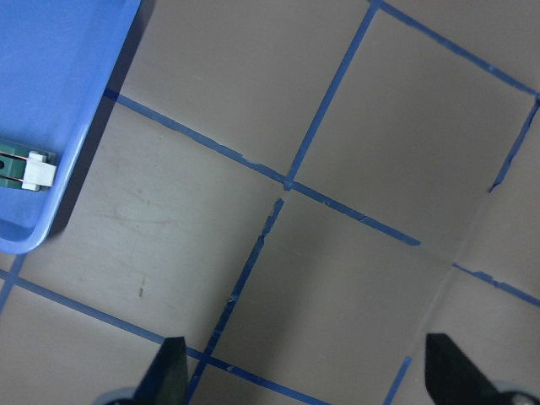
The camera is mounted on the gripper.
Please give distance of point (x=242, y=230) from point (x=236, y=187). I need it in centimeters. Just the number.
5.2

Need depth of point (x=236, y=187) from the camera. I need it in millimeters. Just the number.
465

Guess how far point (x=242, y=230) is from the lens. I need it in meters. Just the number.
0.471

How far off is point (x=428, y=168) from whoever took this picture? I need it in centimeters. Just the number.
48.8

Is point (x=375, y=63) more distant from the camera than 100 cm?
no

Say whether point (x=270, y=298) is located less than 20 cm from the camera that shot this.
no

